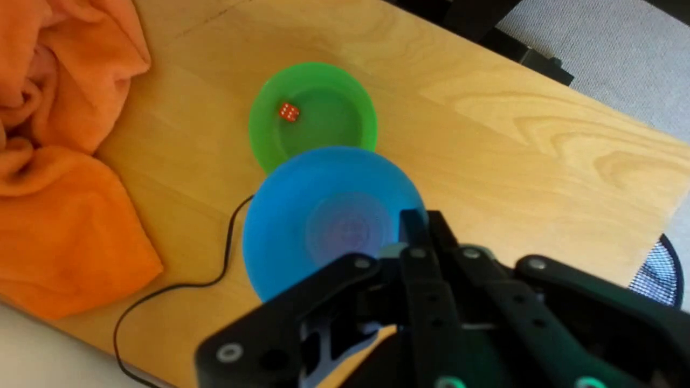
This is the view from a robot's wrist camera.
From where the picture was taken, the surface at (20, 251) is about 39.4cm away.
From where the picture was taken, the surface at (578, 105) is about 38.4cm away.
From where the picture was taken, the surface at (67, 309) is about 42.3cm away.
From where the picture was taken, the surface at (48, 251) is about 39.9cm away.
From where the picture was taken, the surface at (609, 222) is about 39.5cm away.
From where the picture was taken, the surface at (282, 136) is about 40.8cm away.
